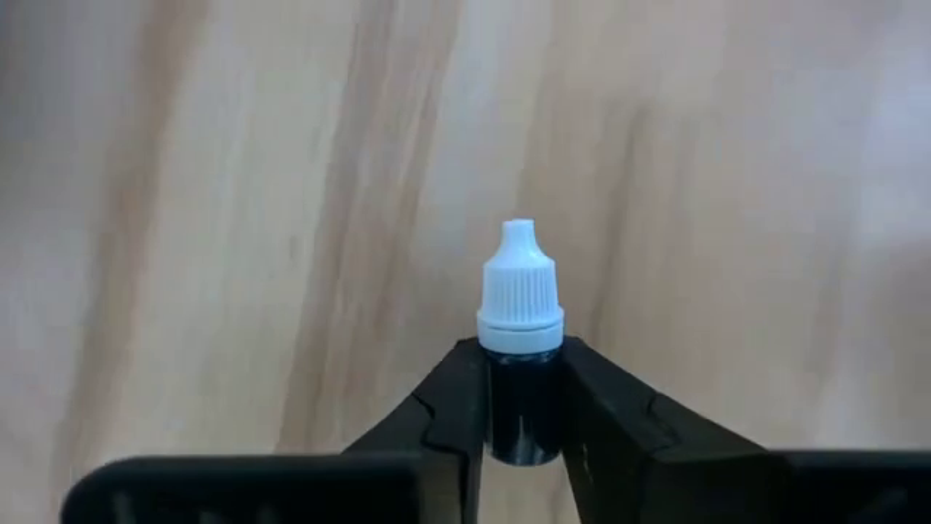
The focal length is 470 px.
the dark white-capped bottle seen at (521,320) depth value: 9 centimetres
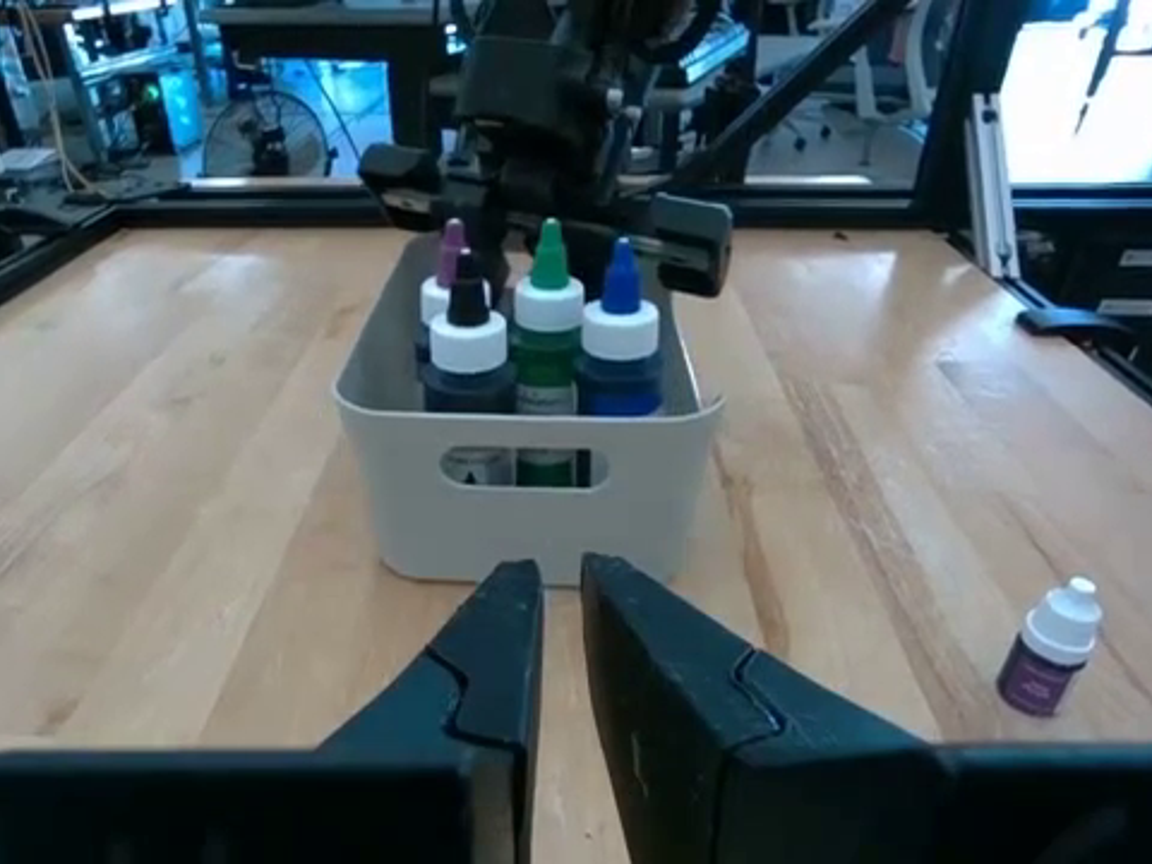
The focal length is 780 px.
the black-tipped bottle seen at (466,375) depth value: 28 centimetres
